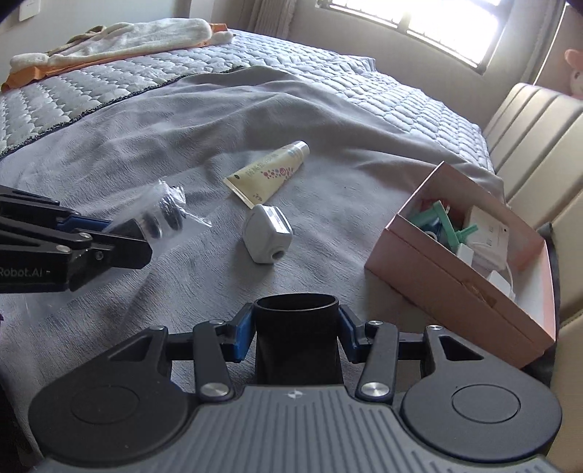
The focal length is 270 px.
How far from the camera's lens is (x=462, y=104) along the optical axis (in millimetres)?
1519

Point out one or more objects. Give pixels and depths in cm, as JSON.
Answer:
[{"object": "black tube", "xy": [296, 335], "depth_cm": 11.0}, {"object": "grey blanket", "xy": [109, 153], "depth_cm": 25.5}, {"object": "pink box", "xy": [448, 280], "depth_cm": 19.9}, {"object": "white charger", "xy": [268, 233], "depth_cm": 21.4}, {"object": "yellow cream tube", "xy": [268, 173], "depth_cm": 27.9}]

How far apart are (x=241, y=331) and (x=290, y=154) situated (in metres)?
0.247

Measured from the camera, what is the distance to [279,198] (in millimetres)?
289

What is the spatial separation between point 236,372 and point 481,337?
0.211m

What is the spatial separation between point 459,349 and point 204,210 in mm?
243

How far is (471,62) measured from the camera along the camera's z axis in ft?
4.357

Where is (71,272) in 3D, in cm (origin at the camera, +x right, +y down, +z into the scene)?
(-10.1, 1.3, 9.2)

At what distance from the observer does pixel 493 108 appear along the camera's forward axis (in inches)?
54.34

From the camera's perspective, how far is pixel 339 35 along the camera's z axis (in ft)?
5.466

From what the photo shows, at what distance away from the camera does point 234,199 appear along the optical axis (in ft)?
0.835

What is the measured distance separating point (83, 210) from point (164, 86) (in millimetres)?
392

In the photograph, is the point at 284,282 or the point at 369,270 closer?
the point at 284,282

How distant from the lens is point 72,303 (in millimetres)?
155

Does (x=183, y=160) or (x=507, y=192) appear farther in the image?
(x=507, y=192)

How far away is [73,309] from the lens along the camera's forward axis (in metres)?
0.153

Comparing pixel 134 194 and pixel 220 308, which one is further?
pixel 134 194

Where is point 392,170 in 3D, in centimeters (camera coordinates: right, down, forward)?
(13.9, -10.5, 35.9)
